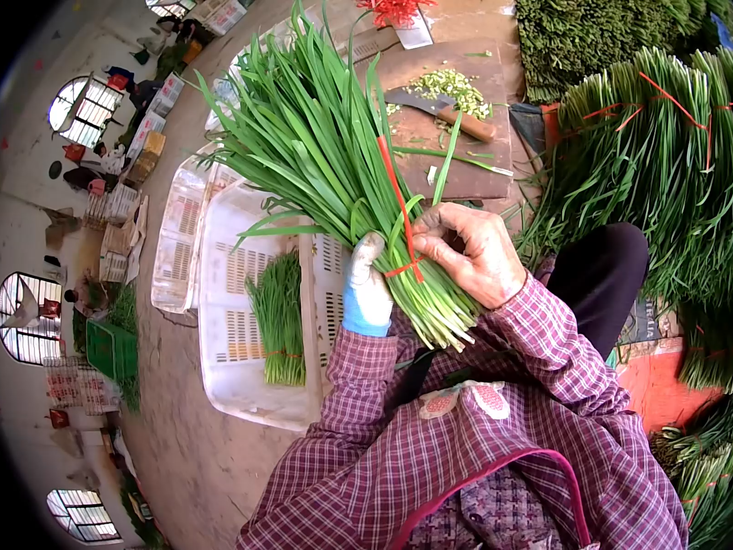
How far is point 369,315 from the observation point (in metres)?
0.325

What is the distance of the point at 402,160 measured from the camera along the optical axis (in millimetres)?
478

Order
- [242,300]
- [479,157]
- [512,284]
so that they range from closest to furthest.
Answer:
[512,284]
[479,157]
[242,300]

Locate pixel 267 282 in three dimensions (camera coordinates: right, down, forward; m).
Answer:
(-0.364, 0.030, 0.989)

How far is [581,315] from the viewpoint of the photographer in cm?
29.3

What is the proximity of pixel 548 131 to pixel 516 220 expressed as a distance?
34.0 centimetres

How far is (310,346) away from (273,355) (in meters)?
0.421

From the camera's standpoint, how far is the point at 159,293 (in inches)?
41.45

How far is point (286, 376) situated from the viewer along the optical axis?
0.892 m

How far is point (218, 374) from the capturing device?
2.522 feet

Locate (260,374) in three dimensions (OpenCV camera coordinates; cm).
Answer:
(-38.6, 35.4, 91.7)

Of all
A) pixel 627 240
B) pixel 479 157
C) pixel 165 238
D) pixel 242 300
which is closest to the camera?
pixel 627 240

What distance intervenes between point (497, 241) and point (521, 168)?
66.8cm

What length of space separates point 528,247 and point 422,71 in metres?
0.528

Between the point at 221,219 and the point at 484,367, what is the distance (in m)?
0.907

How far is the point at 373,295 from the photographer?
321mm

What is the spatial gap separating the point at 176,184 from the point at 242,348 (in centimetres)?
86.9

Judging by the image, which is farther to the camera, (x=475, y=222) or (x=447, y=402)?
(x=447, y=402)

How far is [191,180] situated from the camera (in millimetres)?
1159

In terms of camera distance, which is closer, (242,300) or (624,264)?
(624,264)

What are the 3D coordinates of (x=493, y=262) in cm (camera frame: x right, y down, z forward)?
(10.8, -1.0, 22.2)

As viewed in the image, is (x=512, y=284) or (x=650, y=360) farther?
(x=650, y=360)

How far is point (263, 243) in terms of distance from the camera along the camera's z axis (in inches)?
41.47
